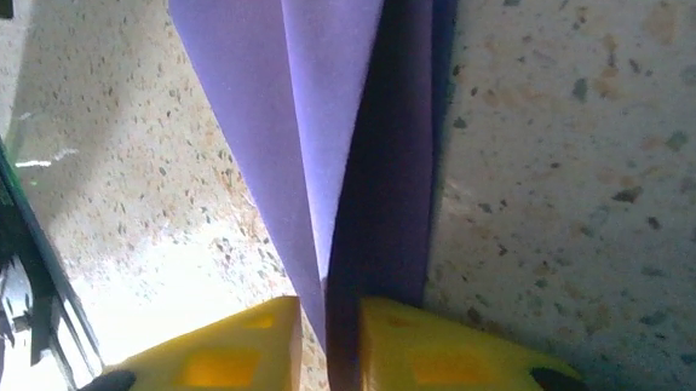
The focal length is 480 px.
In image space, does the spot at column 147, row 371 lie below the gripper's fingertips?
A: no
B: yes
B: yes
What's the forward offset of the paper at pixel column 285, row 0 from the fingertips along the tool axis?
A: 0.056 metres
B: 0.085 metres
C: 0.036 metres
C: 0.036 metres
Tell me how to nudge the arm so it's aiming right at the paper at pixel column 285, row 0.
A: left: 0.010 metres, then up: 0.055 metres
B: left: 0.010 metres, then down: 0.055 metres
A: left: 0.010 metres, then up: 0.055 metres
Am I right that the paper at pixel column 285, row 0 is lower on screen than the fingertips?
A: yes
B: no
B: no
